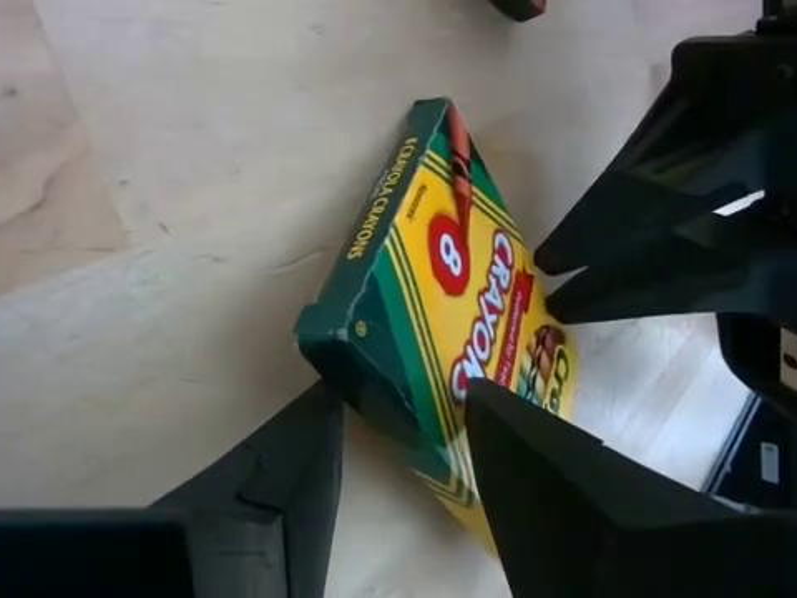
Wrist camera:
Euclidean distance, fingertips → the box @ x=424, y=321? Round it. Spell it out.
Two centimetres

